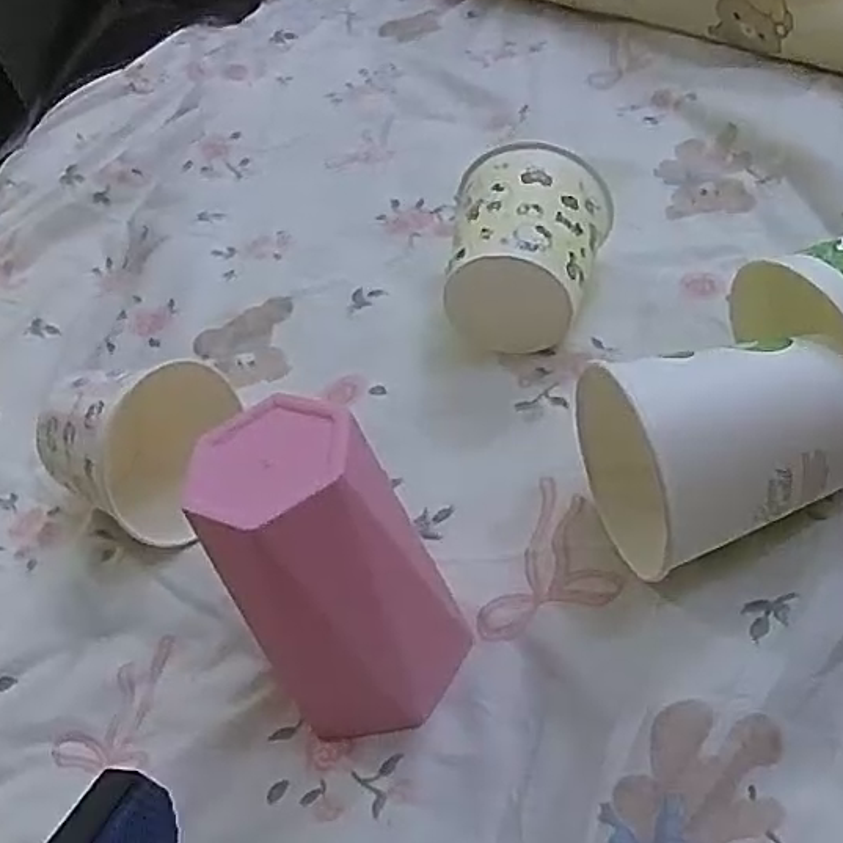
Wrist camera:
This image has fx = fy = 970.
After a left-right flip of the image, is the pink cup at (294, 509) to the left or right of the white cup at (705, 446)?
right
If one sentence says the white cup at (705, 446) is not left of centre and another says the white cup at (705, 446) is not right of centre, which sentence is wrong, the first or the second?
the second
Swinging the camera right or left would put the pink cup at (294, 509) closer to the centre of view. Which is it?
left
